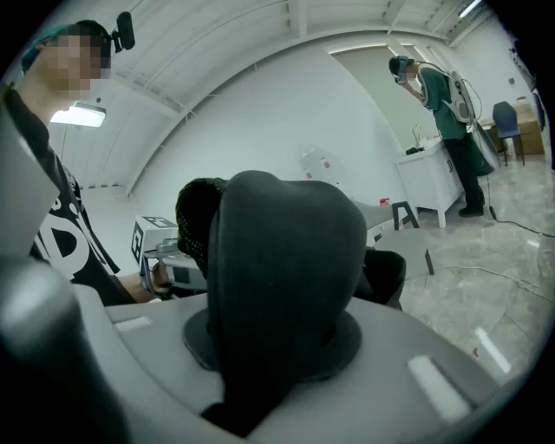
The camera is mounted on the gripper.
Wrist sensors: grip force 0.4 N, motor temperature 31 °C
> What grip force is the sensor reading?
0.4 N
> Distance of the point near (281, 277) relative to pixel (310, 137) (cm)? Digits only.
172
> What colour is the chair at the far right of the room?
Blue.
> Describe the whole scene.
A wide-angle view shows a bright room with white walls and a shiny grey floor, with a large black padded part close to the camera. A person in a black top with white markings is at the left, and another in a green top with gear on their back stands by a white table at the right. A chair and a wooden desk are in the background.
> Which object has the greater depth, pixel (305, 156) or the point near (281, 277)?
pixel (305, 156)
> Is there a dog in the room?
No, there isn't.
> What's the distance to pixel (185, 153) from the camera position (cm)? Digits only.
177
